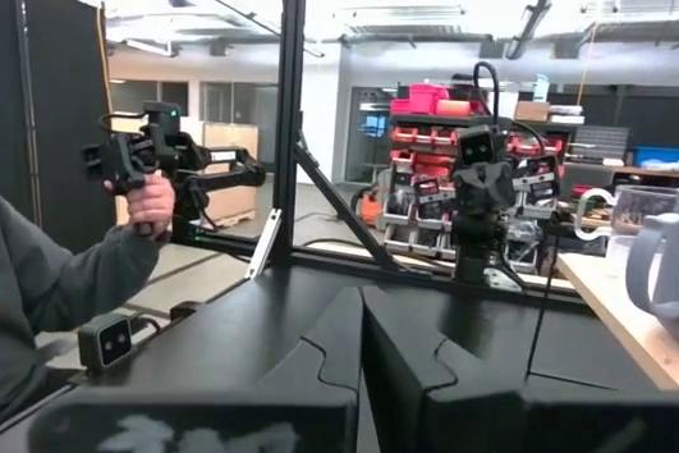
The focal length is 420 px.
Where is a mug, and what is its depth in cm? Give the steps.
Pixel: (638, 202)
Edges: (622, 185), (627, 234)
Span in the image = sqrt((627 - 622)^2 + (234 - 185)^2) = 49 px
Physical span ≈ 4.0 cm
Distance from the camera = focal length * physical span / span in the image = 420 * 4.0 / 49 = 34.3 cm
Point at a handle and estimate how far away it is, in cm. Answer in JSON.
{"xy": [657, 224], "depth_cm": 22.5}
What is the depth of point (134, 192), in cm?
63.9
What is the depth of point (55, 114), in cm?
220.3
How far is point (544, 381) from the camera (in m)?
0.465
